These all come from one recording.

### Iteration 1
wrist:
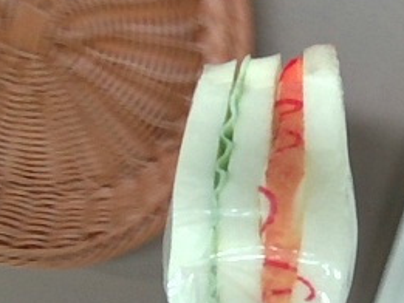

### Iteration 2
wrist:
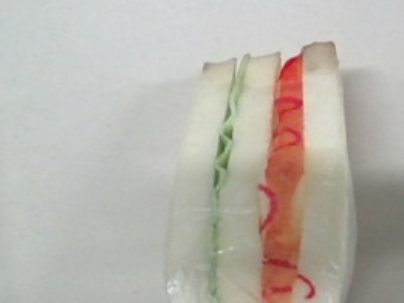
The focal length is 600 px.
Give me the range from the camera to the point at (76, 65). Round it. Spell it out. twenty-five centimetres
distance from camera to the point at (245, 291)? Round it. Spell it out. fourteen centimetres
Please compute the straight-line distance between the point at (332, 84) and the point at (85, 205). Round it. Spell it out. twelve centimetres
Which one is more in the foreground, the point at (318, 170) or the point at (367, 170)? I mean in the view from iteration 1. the point at (318, 170)
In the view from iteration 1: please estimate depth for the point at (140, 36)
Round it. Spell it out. thirty-nine centimetres
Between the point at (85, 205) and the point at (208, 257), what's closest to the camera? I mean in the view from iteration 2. the point at (208, 257)
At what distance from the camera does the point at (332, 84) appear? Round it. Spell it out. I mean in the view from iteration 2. eighteen centimetres
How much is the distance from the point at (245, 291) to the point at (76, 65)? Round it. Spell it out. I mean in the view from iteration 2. fourteen centimetres
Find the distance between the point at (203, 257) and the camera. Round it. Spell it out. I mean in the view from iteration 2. fifteen centimetres
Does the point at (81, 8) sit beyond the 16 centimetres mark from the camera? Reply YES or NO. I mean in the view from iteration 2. YES
